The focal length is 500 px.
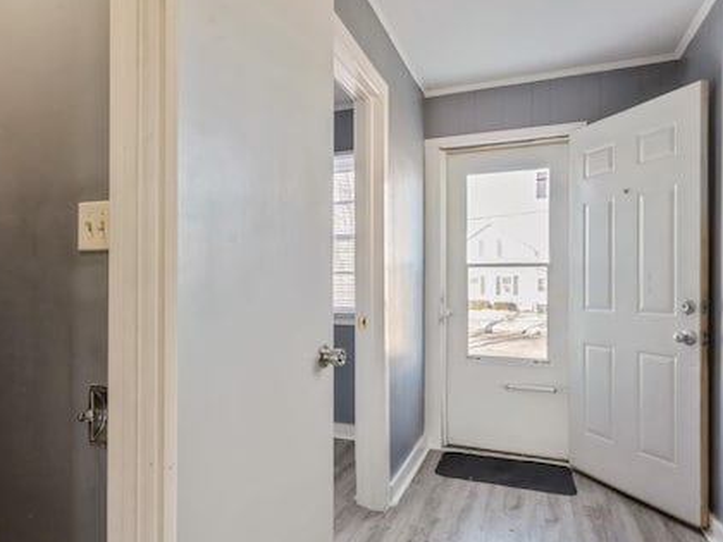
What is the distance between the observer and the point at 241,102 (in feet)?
3.39

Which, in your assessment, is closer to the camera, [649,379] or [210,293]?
[210,293]

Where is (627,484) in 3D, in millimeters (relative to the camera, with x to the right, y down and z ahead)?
(1364, 1116, 2675)

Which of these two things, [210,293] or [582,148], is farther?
[582,148]

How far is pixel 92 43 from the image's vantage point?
3.54ft

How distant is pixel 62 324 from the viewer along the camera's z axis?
1.09 m

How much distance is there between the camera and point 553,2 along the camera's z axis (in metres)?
2.43

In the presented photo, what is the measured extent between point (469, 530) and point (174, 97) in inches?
85.7

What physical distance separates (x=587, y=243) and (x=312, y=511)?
2.29 metres

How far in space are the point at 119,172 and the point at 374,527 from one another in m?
1.98

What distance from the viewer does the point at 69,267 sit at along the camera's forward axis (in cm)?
109

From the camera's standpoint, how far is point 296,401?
123 cm

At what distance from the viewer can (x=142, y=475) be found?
2.77ft

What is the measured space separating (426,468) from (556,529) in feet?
2.77

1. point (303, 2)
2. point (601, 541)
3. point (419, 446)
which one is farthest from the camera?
point (419, 446)

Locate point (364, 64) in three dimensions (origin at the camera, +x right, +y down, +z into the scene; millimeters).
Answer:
(-3, -898, 2221)

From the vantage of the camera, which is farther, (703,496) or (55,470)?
(703,496)

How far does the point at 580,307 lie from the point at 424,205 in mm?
1125

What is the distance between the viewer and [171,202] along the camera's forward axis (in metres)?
0.85

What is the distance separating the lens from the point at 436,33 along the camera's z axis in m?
2.67

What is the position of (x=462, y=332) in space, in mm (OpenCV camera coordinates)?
(651, 420, 3370)

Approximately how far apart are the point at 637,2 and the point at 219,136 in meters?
2.35

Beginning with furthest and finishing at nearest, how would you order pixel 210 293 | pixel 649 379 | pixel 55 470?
1. pixel 649 379
2. pixel 55 470
3. pixel 210 293
